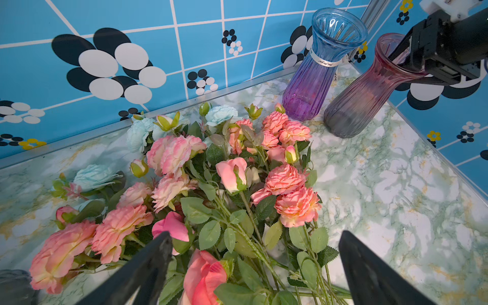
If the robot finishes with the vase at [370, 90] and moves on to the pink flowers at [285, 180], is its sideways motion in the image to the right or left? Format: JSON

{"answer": "left"}

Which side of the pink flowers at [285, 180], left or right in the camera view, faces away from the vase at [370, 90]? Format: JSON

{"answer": "left"}

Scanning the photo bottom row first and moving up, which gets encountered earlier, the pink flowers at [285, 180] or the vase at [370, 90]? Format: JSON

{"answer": "the pink flowers"}

